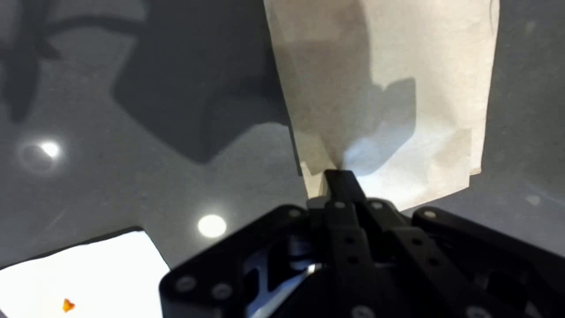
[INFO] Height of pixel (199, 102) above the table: 0.0 centimetres
